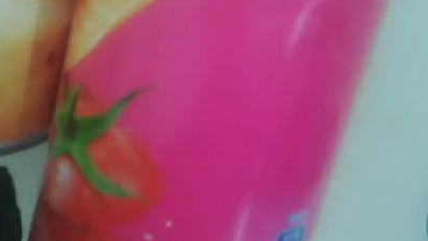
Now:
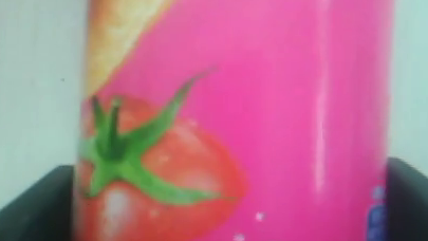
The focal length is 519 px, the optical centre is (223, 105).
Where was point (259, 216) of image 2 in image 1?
moved
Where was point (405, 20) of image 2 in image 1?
out of view
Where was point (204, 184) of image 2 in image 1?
moved
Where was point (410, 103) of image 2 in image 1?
out of view
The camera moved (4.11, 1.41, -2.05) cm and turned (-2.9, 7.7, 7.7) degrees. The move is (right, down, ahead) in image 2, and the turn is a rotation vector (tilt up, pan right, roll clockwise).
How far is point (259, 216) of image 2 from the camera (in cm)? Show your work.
In image 1: it moved, so can't triangulate
Estimated depth ~ 8.8 cm
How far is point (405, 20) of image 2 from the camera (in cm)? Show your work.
In image 1: out of view, so can't triangulate
Estimated depth ~ 19.2 cm
